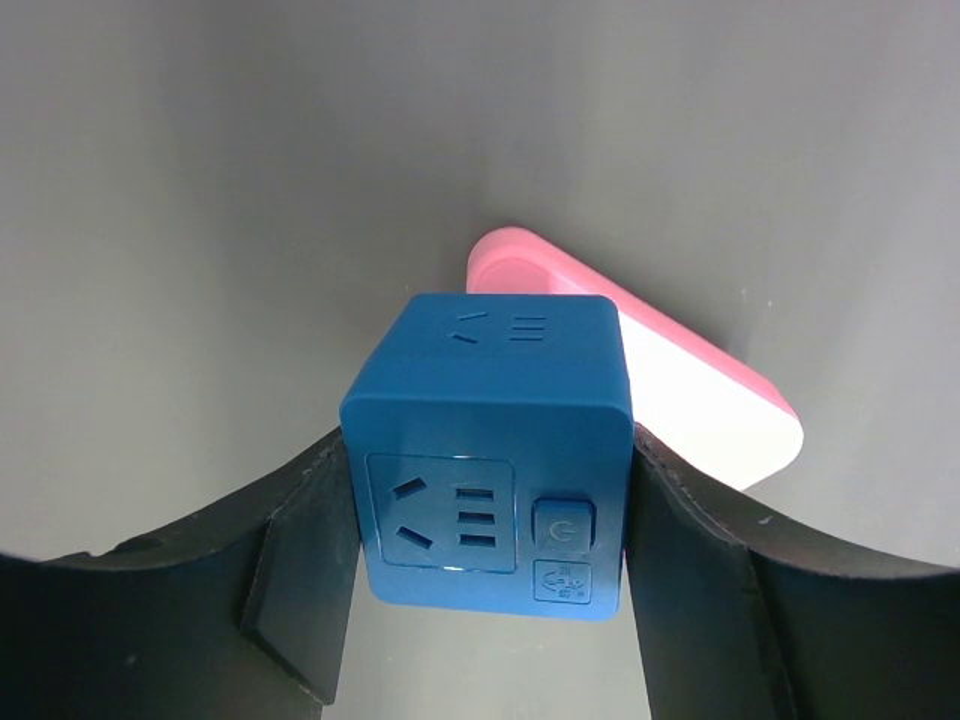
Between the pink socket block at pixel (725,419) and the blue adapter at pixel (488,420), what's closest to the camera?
The blue adapter.

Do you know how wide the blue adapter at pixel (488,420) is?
5.6cm.

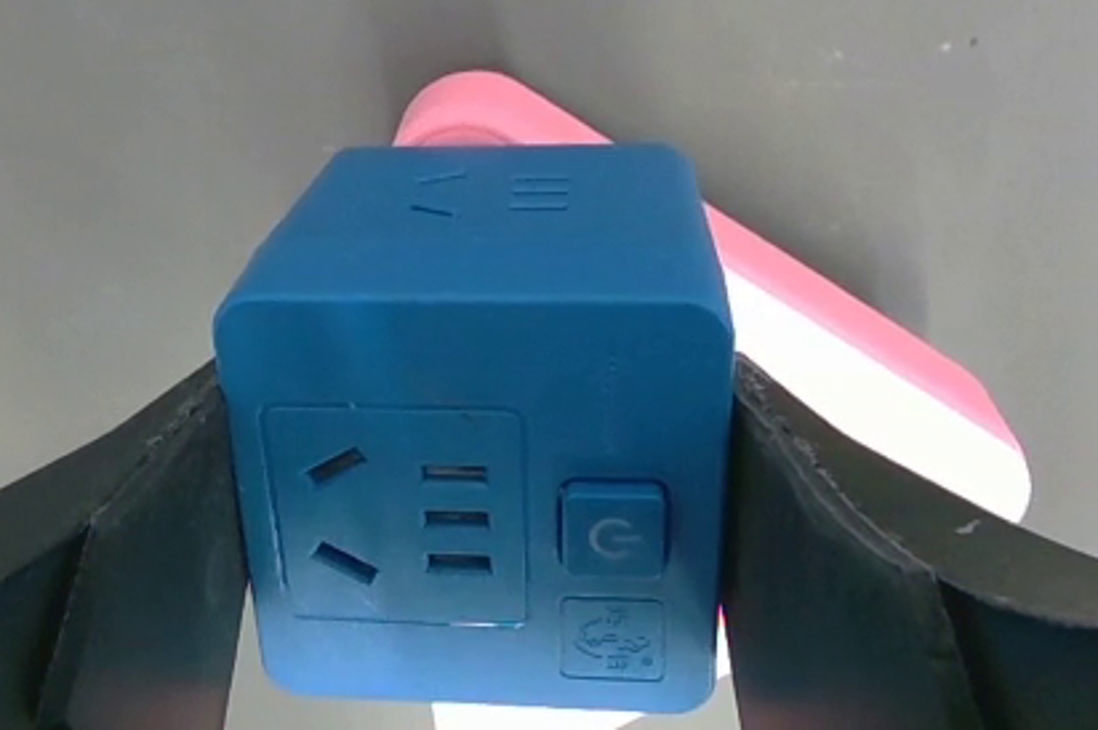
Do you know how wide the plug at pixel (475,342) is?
5.7cm.

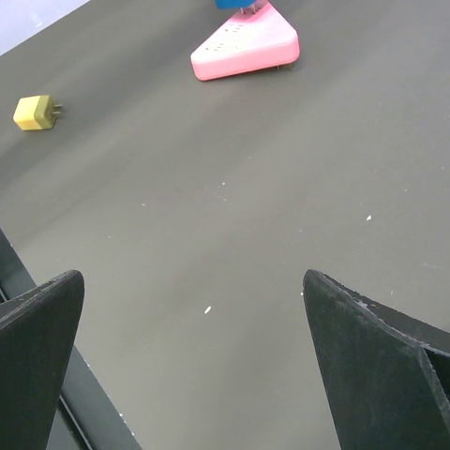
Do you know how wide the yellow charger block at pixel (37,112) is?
5.2cm.

